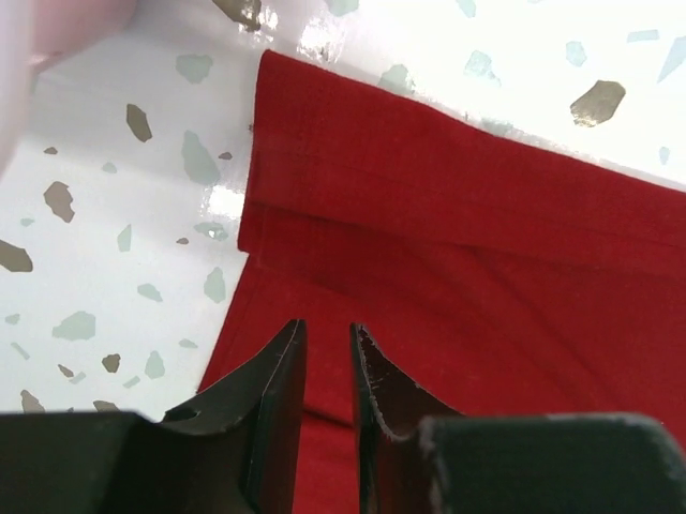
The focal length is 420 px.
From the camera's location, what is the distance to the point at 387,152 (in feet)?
0.505

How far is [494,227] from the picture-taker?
163 millimetres

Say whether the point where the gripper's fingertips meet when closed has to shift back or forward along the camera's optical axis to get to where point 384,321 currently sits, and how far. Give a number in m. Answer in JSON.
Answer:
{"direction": "forward", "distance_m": 0.036}

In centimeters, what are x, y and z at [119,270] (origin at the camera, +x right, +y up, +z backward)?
(-10.2, -0.4, -18.3)

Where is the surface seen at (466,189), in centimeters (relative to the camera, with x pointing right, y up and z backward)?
(4.4, 2.7, -15.8)

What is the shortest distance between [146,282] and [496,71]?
0.166 meters

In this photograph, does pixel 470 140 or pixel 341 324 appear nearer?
pixel 470 140

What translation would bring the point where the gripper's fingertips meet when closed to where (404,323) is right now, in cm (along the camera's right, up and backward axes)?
(3.2, -0.3, -3.5)

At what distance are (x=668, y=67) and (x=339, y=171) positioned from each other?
0.391 feet

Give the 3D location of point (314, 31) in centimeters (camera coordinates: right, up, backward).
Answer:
(-1.2, 7.9, -14.3)

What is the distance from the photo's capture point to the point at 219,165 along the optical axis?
0.163m

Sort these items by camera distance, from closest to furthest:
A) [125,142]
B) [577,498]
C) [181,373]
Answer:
1. [577,498]
2. [125,142]
3. [181,373]

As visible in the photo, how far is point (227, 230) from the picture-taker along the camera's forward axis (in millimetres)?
173

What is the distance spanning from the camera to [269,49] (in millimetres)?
146

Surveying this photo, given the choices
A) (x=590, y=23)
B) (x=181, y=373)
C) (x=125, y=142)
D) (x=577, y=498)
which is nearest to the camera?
(x=577, y=498)

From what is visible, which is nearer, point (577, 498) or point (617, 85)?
point (577, 498)

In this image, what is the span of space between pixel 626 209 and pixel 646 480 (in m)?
0.156

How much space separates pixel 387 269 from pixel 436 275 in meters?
0.021

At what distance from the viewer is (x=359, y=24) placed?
142 millimetres

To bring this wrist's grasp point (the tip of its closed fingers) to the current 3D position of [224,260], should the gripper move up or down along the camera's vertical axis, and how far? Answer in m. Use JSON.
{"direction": "up", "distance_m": 0.024}

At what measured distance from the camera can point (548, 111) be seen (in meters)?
0.150

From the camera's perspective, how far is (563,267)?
17.1 cm

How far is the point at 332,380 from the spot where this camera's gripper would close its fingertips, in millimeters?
59

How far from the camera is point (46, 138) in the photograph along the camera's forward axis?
162 millimetres

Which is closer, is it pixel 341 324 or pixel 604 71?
pixel 604 71

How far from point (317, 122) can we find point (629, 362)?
170 mm

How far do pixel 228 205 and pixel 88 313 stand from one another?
90mm
